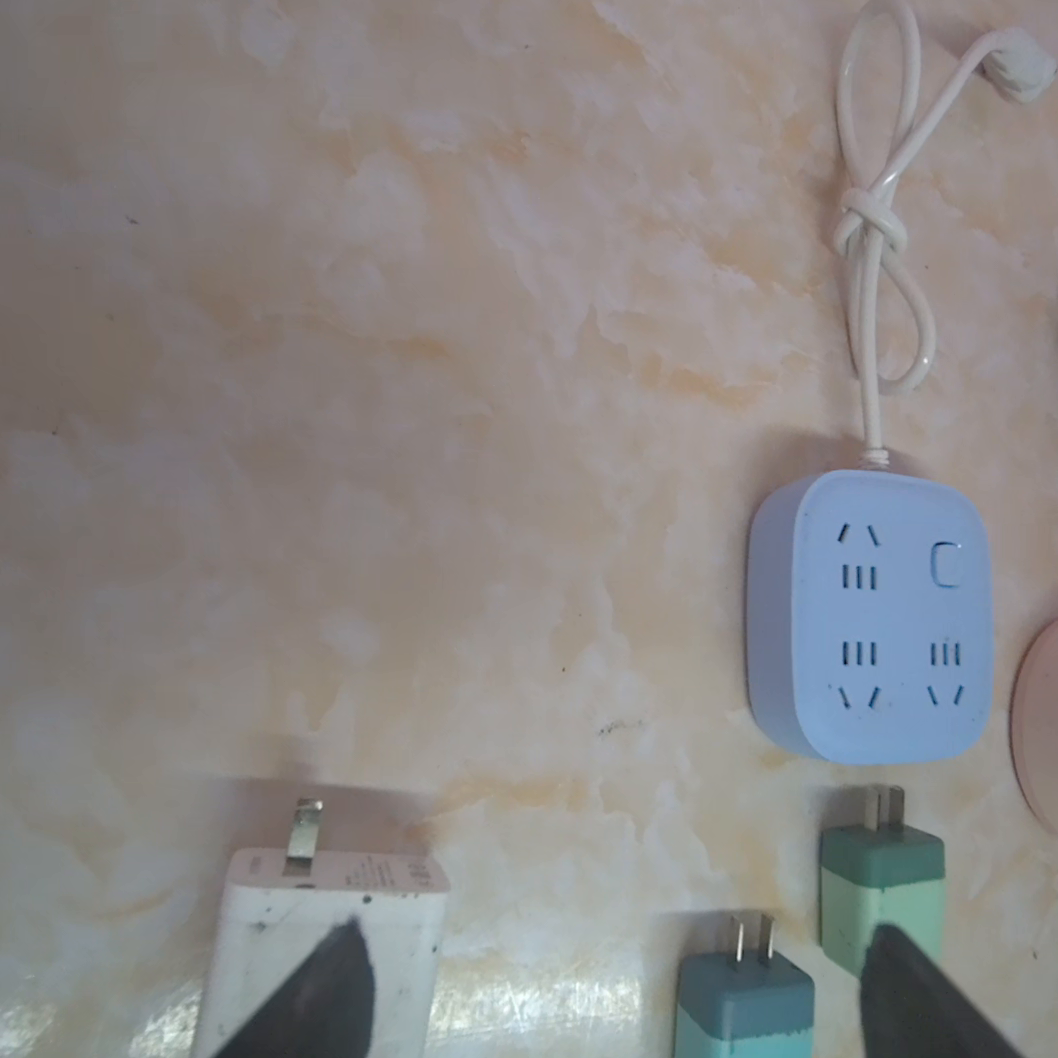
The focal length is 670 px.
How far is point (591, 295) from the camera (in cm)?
23.3
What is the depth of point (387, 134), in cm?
20.8
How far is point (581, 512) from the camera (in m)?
0.228
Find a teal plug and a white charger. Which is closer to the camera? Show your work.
Teal plug: at (746, 996), depth ≈ 21.5 cm
White charger: at (299, 892), depth ≈ 16.0 cm
Depths: 16.0 < 21.5
Answer: white charger
